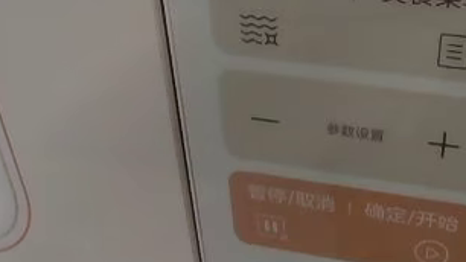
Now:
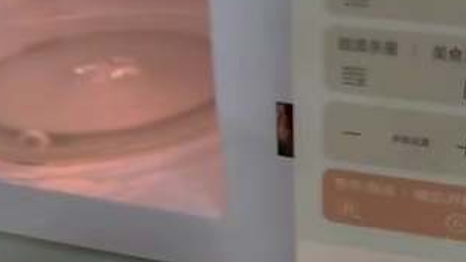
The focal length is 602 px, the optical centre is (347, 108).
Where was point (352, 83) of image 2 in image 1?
[258, 40]
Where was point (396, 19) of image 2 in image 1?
out of view
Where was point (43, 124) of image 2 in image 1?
out of view
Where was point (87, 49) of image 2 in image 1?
out of view
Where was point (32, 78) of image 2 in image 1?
out of view
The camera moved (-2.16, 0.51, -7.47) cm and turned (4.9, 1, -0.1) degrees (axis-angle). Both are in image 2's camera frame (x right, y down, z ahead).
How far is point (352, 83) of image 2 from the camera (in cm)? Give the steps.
Match in image 1: (258, 40)
Lens distortion: small
With the camera's turn undone = (258, 40) rotated by (-4.9, -1, 0.1) degrees = (248, 91)
Disparity in x = 248 − 352 = -104 px
Pixels from centre = 248 − 347 = -99 px
Depth = (focal length × move right − pixels from centre × move ahead) / disparity = (602 × (-2.16) − (-99) × (-7.47)) / (-104) = (-1300.32 − 739.53) / (-104) = -2039.85 / (-104) = 19.6 cm
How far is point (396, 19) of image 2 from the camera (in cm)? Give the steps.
Match in image 1: out of view, so can't triangulate
Depth ≈ 18.4 cm
